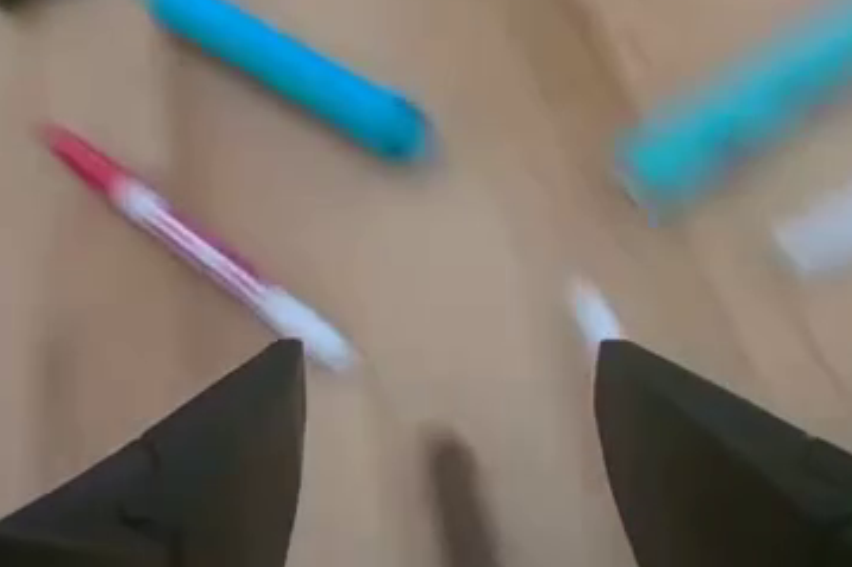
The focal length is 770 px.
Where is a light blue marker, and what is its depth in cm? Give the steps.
Location: (741, 115)
Endpoints: (800, 29), (841, 90)
Apparent span = sqrt((841 - 800)**2 + (90 - 29)**2) = 73 px
True span ~ 1.9 cm
Depth = focal length * true span / apparent span = 770 * 1.9 / 73 = 20.0 cm
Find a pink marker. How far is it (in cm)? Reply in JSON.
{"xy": [110, 179], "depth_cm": 23.7}
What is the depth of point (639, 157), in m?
0.19
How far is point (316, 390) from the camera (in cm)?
19.9
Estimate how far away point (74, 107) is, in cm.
26.9
